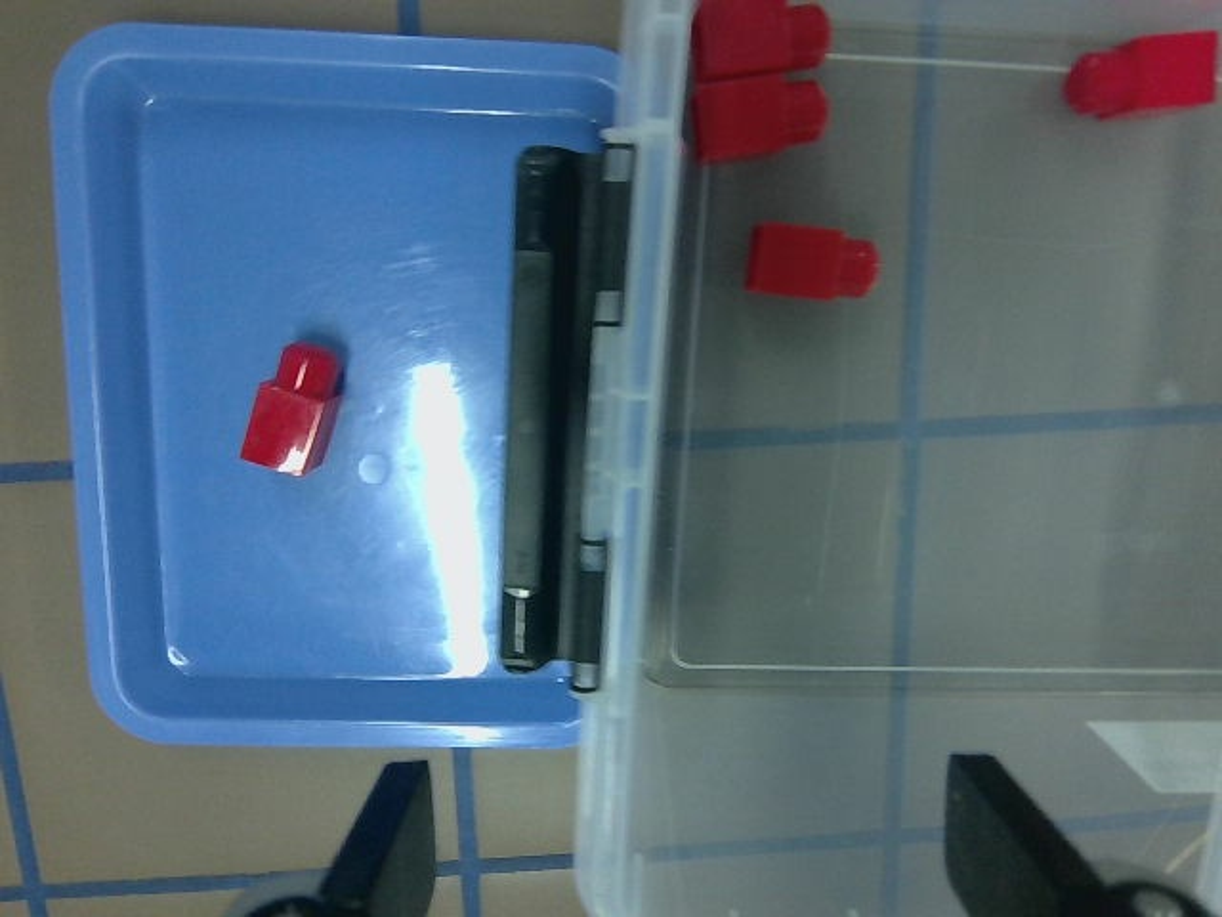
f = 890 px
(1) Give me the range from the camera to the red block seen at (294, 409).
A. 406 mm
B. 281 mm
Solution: A
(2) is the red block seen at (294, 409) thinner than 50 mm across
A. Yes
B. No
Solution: A
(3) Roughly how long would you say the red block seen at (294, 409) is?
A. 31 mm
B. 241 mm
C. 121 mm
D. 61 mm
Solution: D
